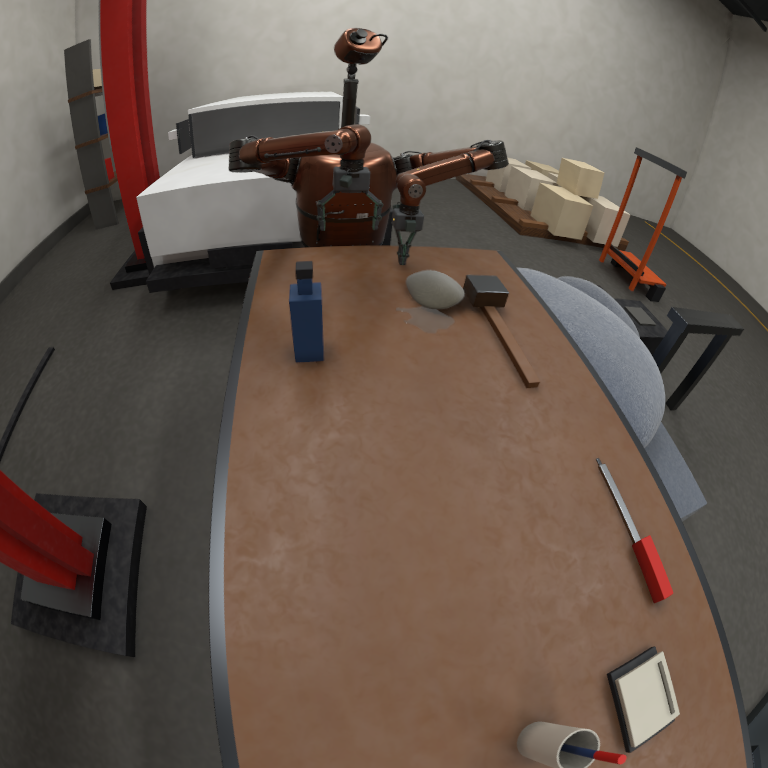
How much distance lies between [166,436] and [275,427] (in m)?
1.293

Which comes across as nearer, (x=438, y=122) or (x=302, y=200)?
(x=302, y=200)

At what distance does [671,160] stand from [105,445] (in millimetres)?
10053

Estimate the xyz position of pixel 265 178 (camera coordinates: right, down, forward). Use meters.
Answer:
(-0.686, -1.190, 1.800)

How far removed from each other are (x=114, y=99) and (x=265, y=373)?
9.190ft

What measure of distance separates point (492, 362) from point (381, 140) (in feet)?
17.592

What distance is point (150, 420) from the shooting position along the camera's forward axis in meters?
1.688

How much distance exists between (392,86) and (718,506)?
20.133 ft

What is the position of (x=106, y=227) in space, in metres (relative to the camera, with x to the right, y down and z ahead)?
(-3.725, -2.101, 3.565)

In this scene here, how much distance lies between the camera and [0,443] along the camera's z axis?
1350 mm

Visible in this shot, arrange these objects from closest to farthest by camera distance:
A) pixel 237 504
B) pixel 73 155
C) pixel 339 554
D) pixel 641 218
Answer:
pixel 339 554 → pixel 237 504 → pixel 73 155 → pixel 641 218

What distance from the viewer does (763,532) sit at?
4.453 feet

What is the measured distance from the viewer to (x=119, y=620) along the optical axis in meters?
0.932

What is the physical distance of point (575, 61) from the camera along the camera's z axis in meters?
3.777

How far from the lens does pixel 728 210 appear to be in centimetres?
467.1

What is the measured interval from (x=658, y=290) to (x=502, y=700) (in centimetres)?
420.8

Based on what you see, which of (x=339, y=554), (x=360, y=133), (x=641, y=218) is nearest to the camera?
(x=339, y=554)

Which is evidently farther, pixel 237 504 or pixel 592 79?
pixel 592 79

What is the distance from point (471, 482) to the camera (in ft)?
2.216

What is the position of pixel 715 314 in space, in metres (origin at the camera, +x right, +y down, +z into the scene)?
(1.982, -0.416, 1.507)

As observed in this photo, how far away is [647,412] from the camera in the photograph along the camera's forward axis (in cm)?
118.0

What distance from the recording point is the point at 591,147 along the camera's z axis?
5.027m
